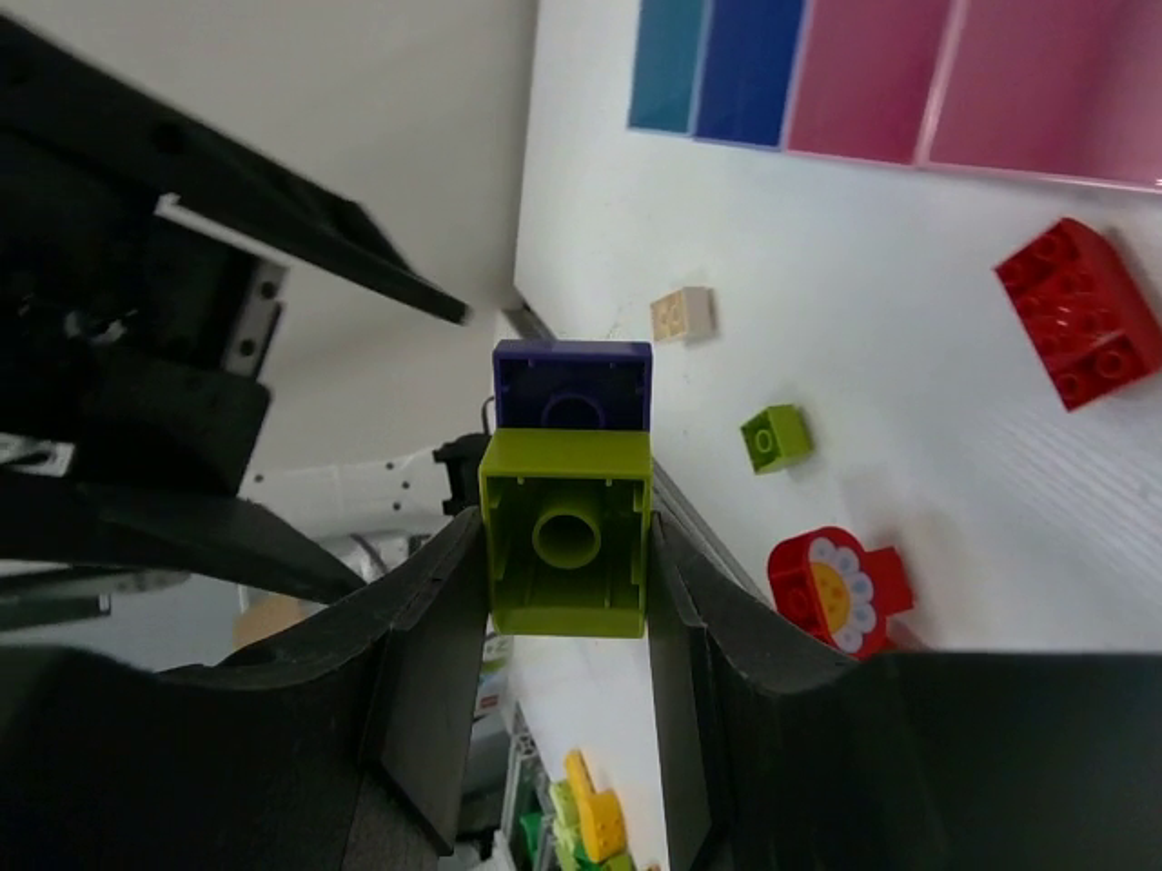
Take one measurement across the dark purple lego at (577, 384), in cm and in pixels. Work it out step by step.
Actual size ≈ 3.1 cm
Edges: (494, 383), (650, 386)
Size in pixels = √((650 - 494)² + (386 - 383)²) = 156 px
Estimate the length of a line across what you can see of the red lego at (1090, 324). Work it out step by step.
Actual size ≈ 6.1 cm
Edges: (1042, 234), (1122, 385)
Size in pixels = √((1122 - 1042)² + (385 - 234)²) = 171 px
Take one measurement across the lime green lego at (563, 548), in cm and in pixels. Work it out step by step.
Actual size ≈ 4.0 cm
Edges: (562, 633), (566, 430)
Size in pixels = √((566 - 562)² + (633 - 430)²) = 203 px
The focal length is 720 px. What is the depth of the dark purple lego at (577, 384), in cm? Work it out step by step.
Distance = focal length × actual size / size in pixels = 720 × 3.1 / 156 = 14.3 cm
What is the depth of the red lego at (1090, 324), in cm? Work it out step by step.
Distance = focal length × actual size / size in pixels = 720 × 6.1 / 171 = 25.7 cm
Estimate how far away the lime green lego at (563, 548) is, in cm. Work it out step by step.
Distance = focal length × actual size / size in pixels = 720 × 4.0 / 203 = 14.2 cm
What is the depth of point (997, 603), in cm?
30.9
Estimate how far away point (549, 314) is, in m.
0.766
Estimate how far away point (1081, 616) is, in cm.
27.6
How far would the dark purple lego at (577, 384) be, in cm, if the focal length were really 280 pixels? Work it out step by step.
Distance = focal length × actual size / size in pixels = 280 × 3.1 / 156 = 5.6 cm
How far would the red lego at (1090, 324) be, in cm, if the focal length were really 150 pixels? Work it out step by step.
Distance = focal length × actual size / size in pixels = 150 × 6.1 / 171 = 5.4 cm
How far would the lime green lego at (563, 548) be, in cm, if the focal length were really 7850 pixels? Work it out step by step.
Distance = focal length × actual size / size in pixels = 7850 × 4.0 / 203 = 154.7 cm
